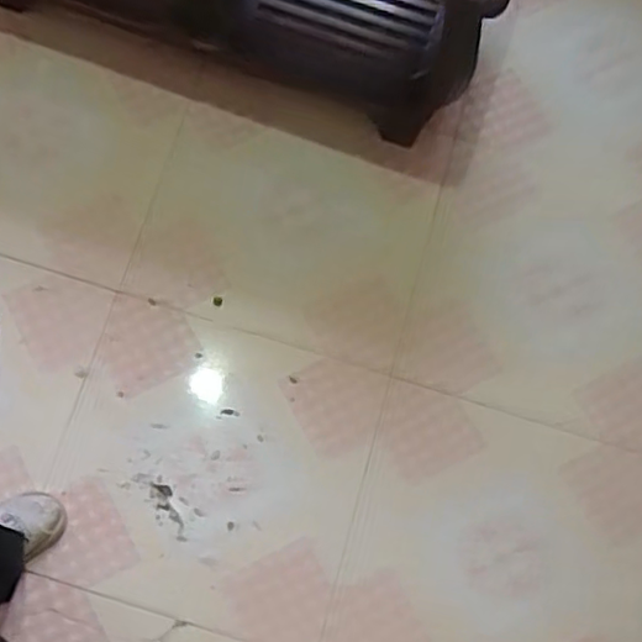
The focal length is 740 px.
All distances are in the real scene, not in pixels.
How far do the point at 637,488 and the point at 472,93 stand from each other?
3.102ft

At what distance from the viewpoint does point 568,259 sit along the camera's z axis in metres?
1.750

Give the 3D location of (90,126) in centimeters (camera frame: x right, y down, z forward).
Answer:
(-49.5, -41.1, 161.5)

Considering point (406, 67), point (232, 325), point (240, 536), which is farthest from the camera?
point (406, 67)

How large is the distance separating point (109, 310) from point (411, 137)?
2.486ft

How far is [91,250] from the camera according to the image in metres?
1.539

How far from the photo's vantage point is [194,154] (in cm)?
164.5

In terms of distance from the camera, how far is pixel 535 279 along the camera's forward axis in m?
1.731

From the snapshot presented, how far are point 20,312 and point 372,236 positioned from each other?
0.773 m

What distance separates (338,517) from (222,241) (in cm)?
63.3

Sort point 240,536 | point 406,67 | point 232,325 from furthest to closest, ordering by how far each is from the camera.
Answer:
point 406,67, point 232,325, point 240,536

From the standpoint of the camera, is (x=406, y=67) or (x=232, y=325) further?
(x=406, y=67)

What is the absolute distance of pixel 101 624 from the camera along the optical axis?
4.189ft

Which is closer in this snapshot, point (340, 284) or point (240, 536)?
point (240, 536)

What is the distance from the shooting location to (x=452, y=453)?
159.0 centimetres

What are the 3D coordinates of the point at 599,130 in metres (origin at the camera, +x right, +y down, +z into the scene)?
(0.621, -0.420, 1.875)

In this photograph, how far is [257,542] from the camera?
140.1cm

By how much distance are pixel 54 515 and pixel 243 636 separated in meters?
0.422

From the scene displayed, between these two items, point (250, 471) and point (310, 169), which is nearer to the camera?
point (250, 471)

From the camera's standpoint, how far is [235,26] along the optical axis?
65.79 inches

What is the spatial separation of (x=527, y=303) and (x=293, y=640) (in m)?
0.887

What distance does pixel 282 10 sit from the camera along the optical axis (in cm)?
168.8

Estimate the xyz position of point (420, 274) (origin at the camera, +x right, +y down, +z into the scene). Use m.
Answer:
(0.210, -0.093, 1.695)
